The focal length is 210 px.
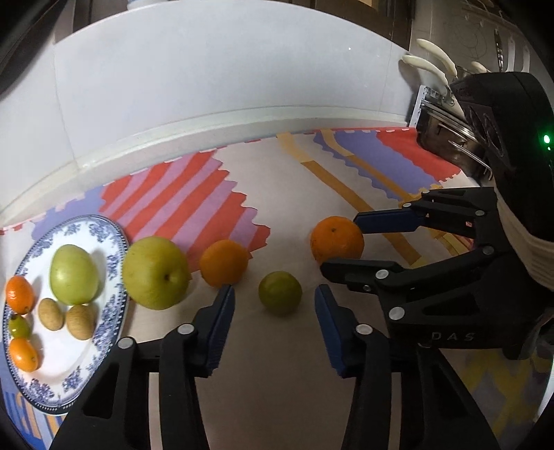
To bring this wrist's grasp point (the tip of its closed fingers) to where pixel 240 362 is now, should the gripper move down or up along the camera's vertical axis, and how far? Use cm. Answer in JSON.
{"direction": "down", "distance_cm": 4.3}

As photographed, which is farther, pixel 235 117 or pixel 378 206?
pixel 235 117

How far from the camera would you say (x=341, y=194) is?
23.6cm

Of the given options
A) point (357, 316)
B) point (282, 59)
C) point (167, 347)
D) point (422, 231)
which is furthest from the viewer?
point (282, 59)

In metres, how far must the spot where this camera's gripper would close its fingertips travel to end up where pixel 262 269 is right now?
0.03

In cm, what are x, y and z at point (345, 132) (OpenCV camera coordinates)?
(13.5, -19.7, 35.7)

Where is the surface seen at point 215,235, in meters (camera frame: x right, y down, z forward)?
(-0.052, 0.000, 0.183)

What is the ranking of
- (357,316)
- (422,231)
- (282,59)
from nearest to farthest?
(357,316)
(422,231)
(282,59)

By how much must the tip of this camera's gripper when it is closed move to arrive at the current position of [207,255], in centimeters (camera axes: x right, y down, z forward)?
(-4.4, -2.1, 0.5)

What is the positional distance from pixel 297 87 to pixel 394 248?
0.28 m

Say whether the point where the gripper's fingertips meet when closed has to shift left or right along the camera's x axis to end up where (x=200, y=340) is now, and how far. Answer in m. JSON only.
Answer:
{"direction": "left", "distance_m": 0.029}

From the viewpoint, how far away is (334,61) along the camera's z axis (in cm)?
26.3

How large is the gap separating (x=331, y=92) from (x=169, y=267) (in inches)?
14.81

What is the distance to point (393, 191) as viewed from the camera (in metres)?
0.25

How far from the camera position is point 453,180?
31.8 centimetres

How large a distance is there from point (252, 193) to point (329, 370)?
18.4 centimetres

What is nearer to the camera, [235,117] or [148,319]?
[148,319]

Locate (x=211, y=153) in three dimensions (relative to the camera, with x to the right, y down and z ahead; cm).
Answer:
(-8.8, -11.4, 27.3)

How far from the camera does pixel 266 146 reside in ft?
0.97

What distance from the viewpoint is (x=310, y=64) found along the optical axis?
0.26m

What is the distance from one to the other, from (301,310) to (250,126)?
262 mm

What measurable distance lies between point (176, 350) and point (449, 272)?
4.61 inches

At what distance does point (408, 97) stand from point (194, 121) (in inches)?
20.43

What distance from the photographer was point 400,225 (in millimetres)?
141

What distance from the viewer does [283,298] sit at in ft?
0.41

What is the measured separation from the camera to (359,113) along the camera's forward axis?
14.40 inches

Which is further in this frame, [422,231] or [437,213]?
[422,231]
